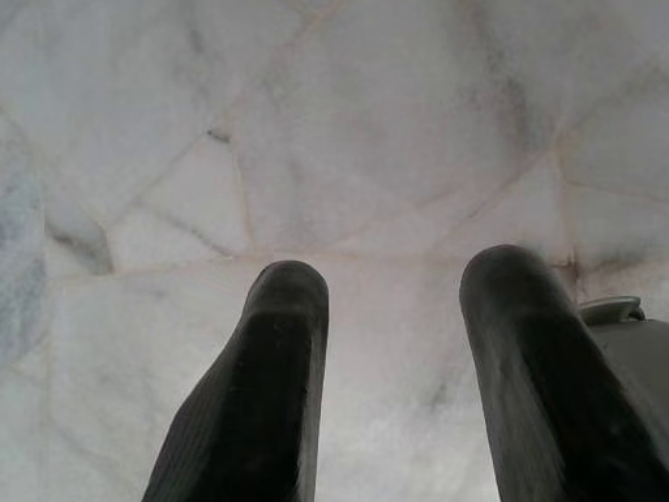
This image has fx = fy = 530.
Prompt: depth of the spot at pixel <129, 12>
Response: I'd say 0.706 m.

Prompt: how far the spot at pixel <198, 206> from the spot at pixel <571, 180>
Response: I'd say 0.462 m.

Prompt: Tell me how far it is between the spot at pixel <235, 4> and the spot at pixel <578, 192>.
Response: It comes to 0.487 m.

